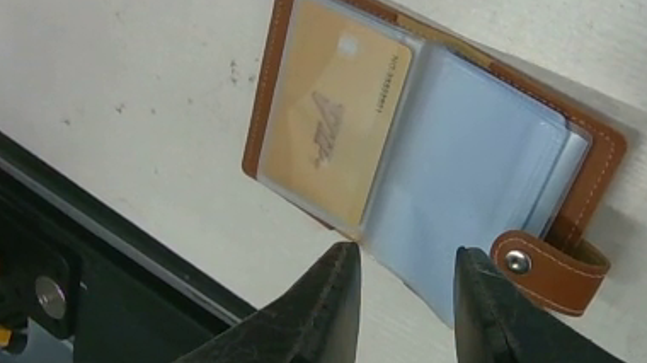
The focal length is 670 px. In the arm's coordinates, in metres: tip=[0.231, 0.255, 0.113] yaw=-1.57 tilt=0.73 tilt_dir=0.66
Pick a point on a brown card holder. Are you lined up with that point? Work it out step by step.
Brown card holder: at (555, 268)
Where the gripper would land if lowered straight down: (541, 155)
Offset right in the picture: about 0.011 m
Offset up in the picture: about -0.034 m
Picture right, in the arm's axes = (cos(yaw), sin(yaw)) = (cos(-1.57), sin(-1.57)) = (0.001, -1.000)
Picture up, in the arm's axes = (-sin(yaw), cos(yaw)) = (1.000, 0.001)
Move = offset right * picture right + offset up * picture up = 0.011 * (0.001, -1.000) + (-0.034) * (1.000, 0.001) = (-0.034, -0.011) m
Target = tip + move = (0.231, 0.255) + (-0.034, -0.011) = (0.197, 0.244) m
Length of the move = sqrt((-0.034)^2 + (-0.011)^2) = 0.036 m
Lined up (within 0.02 m)? 0.036 >= 0.02, so no
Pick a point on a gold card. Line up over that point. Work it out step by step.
Gold card: at (344, 72)
Where the gripper would land if lowered straight down: (541, 155)
Offset right in the picture: about -0.088 m
Offset up in the picture: about 0.019 m
Picture right, in the arm's axes = (cos(yaw), sin(yaw)) = (cos(-1.57), sin(-1.57)) = (0.001, -1.000)
Picture up, in the arm's axes = (-sin(yaw), cos(yaw)) = (1.000, 0.001)
Move = offset right * picture right + offset up * picture up = -0.088 * (0.001, -1.000) + 0.019 * (1.000, 0.001) = (0.019, 0.088) m
Target = tip + move = (0.231, 0.255) + (0.019, 0.088) = (0.250, 0.343) m
Length of the move = sqrt(0.019^2 + 0.088^2) = 0.090 m
Lined up before moving (within 0.02 m)? 0.090 >= 0.02, so no
